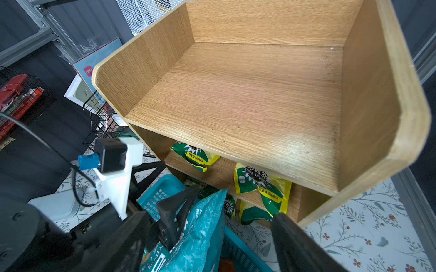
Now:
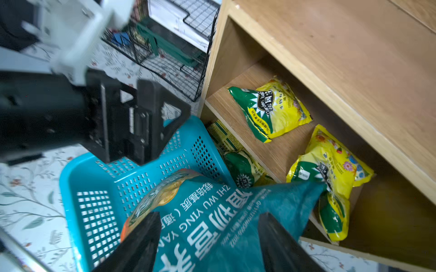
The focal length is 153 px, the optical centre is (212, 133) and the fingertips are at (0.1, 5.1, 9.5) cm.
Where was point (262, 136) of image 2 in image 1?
[199, 167]
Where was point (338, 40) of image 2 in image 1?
[189, 99]
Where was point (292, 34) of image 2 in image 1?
[158, 115]
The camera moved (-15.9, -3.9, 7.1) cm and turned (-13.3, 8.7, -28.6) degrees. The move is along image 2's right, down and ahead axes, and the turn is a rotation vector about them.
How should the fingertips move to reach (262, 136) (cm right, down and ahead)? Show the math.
Match in image 1: (199, 167)
Lens distortion: small
Corrected for the turn = (199, 167) rotated by (13.3, -8.7, 28.6) degrees = (170, 117)
Shift in x = 170 - 262 = -92 px
Pixels from centre = 170 - 212 = -42 px
Depth = (focal length * move right - pixels from centre * move ahead) / shift = (153 * (-15.9) - (-42) * 7.1) / (-92) = (-2432.7 - (-298.2)) / (-92) = -2134.5 / (-92) = 23.2 cm
Right of the camera ~ 7.6 cm
Down from the camera ~ 0.3 cm
From the fingertips = (right, down, depth) - fingertips = (7.6, 0.3, 23.2) - (0.1, 5.1, 9.5) = (7.5, -4.8, 13.7) cm
Between the fingers? no
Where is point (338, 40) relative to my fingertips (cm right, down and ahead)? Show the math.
Match in image 1: (189, 99)
Lens distortion: small
Corrected for the turn = (189, 99) rotated by (13.3, -8.7, 28.6) degrees = (193, 45)
Shift in x = 193 - 338 = -145 px
Pixels from centre = 193 - 212 = -19 px
Depth = (focal length * move right - pixels from centre * move ahead) / shift = (153 * (-15.9) - (-19) * 7.1) / (-145) = (-2432.7 - (-134.9)) / (-145) = -2297.8 / (-145) = 15.8 cm
Right of the camera ~ 13.2 cm
Down from the camera ~ -9.0 cm
From the fingertips = (right, down, depth) - fingertips = (13.2, -9.0, 15.8) - (0.1, 5.1, 9.5) = (13.1, -14.1, 6.3) cm
Between the fingers? no
